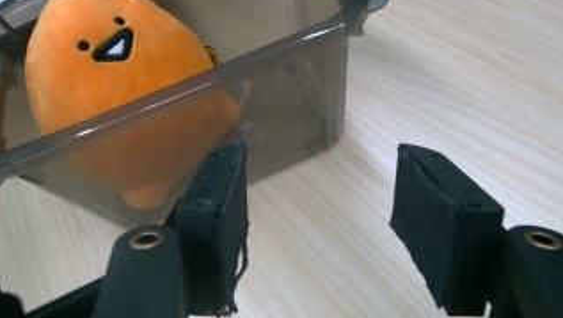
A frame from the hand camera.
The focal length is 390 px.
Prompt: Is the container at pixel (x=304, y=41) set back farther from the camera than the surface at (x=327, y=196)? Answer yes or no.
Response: no

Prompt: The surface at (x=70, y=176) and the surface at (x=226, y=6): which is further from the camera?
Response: surface at (x=226, y=6)

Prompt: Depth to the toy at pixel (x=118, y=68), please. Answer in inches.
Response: 9.0

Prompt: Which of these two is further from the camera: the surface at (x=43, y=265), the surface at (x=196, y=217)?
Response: surface at (x=43, y=265)

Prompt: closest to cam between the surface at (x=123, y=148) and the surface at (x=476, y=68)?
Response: surface at (x=123, y=148)

